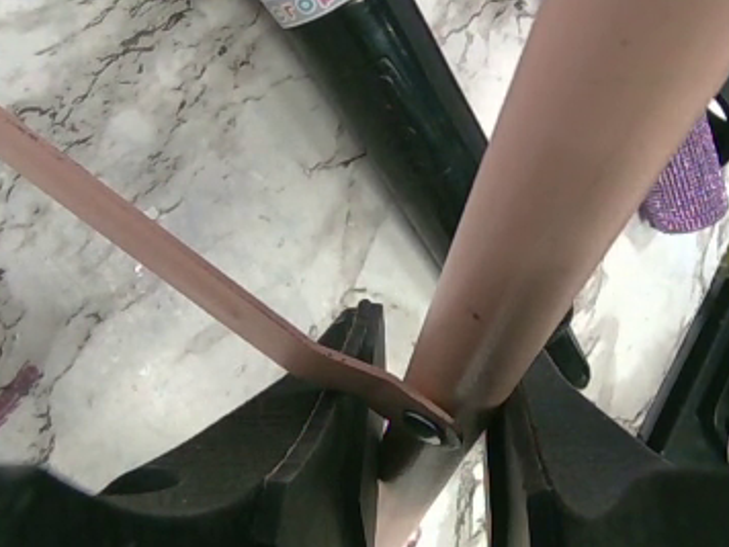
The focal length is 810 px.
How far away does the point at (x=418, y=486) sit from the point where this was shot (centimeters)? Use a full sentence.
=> Relative to the camera, the point at (x=418, y=486) sits at a depth of 13 centimeters.
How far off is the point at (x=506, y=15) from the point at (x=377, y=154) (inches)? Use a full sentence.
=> From the point at (x=377, y=154) to the point at (x=506, y=15) it is 4 inches.
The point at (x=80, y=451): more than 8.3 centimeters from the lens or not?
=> yes
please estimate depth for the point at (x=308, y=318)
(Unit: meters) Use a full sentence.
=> The point at (x=308, y=318) appears at a camera distance of 0.24 meters.
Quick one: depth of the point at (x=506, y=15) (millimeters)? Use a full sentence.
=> Measured from the camera, the point at (x=506, y=15) is 292 millimeters away.
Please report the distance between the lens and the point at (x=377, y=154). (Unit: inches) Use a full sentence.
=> The point at (x=377, y=154) appears at a camera distance of 9 inches.
